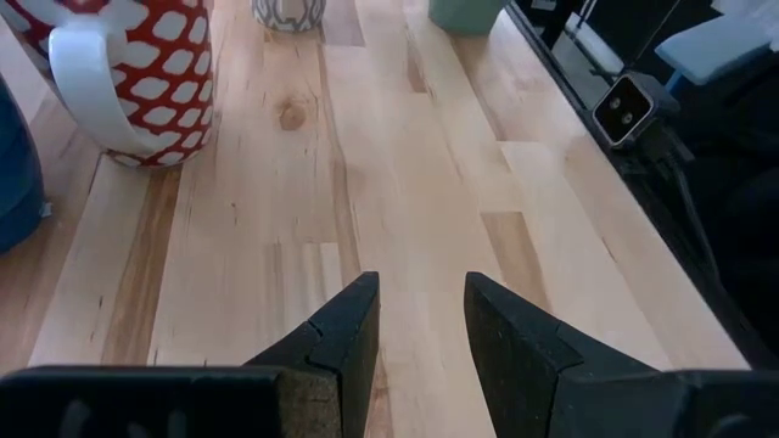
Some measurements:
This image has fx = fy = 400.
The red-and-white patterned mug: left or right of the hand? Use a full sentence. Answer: To reach the red-and-white patterned mug, the hand has to go left.
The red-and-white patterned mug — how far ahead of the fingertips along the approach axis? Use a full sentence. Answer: Measured along the approach axis, the fingertips are short of the red-and-white patterned mug by 7.9 cm.
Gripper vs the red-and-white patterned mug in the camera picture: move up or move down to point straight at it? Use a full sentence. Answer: The gripper, to aim squarely at the red-and-white patterned mug, must move in the image up.
